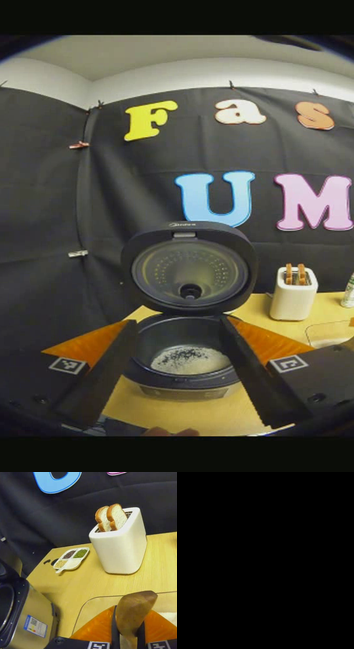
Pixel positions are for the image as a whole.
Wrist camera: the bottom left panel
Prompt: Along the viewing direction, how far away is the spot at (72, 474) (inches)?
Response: 20.1 in

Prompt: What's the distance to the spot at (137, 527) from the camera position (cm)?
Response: 37.6 cm

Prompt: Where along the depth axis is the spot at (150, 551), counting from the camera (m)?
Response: 0.448 m

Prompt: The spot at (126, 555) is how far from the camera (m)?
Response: 0.354 m

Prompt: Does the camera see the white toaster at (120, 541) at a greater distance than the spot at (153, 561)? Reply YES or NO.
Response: NO

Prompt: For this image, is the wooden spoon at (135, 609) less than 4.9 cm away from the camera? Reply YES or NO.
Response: NO

